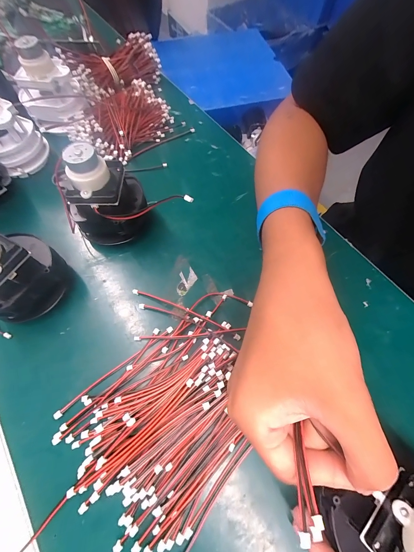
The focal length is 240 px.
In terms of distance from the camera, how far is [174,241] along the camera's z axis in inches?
9.80

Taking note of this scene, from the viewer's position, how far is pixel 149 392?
186 millimetres

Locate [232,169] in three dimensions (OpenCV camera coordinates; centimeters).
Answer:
(3.1, -13.1, 29.4)

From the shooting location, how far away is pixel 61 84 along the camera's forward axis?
0.27 meters

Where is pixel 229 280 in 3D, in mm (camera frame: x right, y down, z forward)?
(22, 4, 233)

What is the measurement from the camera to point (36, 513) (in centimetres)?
16.2

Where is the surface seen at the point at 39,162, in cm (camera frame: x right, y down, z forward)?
(-19.2, -13.0, 27.4)

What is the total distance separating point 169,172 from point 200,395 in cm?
24.3

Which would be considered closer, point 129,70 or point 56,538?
point 56,538

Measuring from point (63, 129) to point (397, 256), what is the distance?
413 millimetres

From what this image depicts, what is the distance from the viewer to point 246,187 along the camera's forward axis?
0.28 m

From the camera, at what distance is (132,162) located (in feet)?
0.95

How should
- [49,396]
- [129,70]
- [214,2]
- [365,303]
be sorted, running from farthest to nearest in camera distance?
[214,2] > [129,70] > [365,303] > [49,396]

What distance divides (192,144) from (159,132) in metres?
0.04

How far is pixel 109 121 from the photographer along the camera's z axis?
293mm

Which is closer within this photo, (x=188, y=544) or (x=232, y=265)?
(x=188, y=544)

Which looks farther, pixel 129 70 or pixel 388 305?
pixel 129 70

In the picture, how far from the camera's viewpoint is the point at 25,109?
0.916 ft

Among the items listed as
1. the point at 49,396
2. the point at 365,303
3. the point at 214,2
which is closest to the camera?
the point at 49,396

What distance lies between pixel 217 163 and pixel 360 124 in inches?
5.86

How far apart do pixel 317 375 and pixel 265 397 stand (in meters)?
0.03

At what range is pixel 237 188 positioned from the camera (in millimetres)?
279
